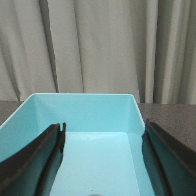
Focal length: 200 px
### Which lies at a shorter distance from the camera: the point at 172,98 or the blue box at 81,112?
The blue box at 81,112.

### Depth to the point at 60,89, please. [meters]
Around 0.665 meters.

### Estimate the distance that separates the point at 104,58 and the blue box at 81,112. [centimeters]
Around 22.6 centimeters.

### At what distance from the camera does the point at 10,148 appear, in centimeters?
Around 35.6 centimeters.

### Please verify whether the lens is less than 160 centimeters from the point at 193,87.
Yes.

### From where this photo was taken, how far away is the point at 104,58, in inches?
Around 24.8 inches.

